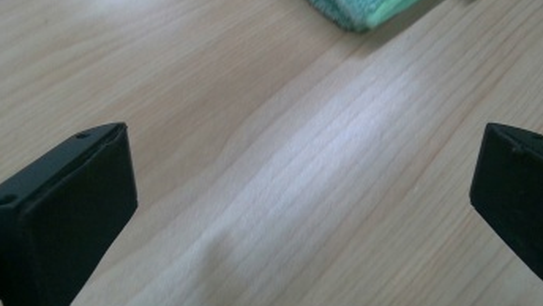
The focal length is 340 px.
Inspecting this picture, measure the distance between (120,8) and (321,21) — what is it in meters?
0.119

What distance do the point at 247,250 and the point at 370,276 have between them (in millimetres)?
49

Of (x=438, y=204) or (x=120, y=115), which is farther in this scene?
(x=120, y=115)

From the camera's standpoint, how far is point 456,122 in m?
0.157

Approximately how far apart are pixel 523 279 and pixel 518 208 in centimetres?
7.4

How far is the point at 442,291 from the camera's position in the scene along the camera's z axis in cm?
12.9

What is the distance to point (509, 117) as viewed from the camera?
15.7 cm

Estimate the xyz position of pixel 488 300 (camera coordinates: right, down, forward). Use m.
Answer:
(0.081, 0.055, 0.126)

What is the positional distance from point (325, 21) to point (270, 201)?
108mm

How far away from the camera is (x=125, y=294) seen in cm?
13.6

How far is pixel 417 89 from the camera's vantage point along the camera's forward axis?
166mm

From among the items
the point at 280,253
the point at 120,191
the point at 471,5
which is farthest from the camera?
the point at 471,5

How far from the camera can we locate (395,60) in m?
0.174

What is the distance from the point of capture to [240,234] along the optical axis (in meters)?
0.142

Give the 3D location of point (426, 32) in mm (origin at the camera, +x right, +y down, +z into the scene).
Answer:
(85, -66, 181)

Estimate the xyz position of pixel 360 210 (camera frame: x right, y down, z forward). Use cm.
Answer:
(3.7, 2.4, 14.3)

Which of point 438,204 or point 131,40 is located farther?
point 131,40

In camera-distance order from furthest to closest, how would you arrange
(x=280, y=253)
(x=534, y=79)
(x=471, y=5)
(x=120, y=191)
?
(x=471, y=5), (x=534, y=79), (x=280, y=253), (x=120, y=191)

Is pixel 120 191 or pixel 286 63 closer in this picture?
pixel 120 191

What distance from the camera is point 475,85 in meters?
0.165

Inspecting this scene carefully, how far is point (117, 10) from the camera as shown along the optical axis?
0.661ft

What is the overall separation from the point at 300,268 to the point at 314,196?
0.030 meters

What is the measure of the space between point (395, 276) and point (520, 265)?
1.91 inches
